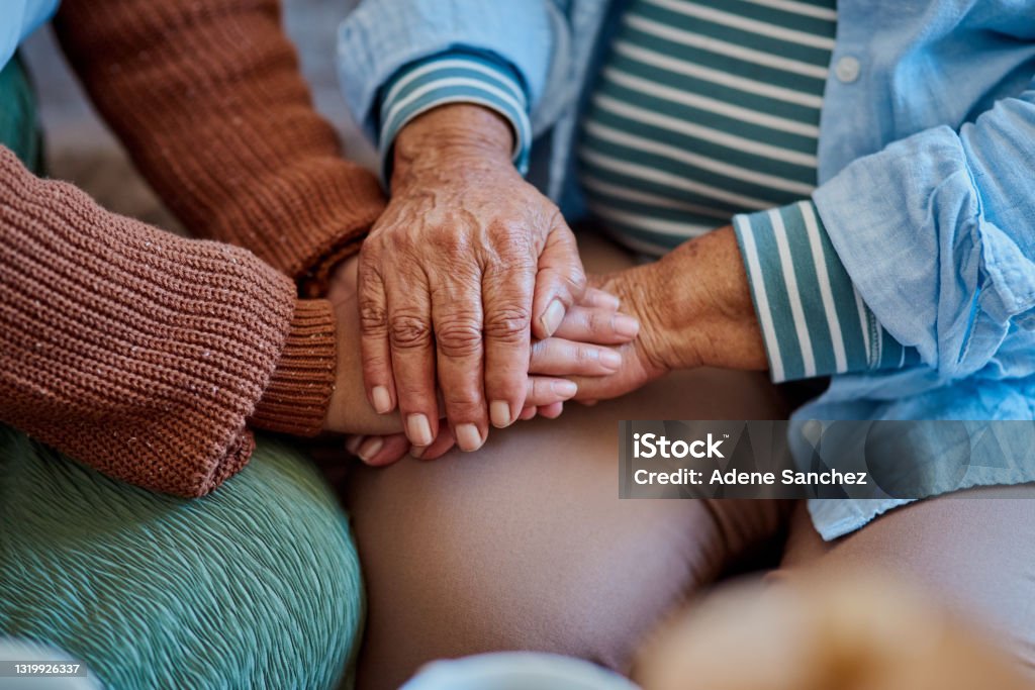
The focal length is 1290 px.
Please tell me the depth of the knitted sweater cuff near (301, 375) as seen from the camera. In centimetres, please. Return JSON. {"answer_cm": 55.9}
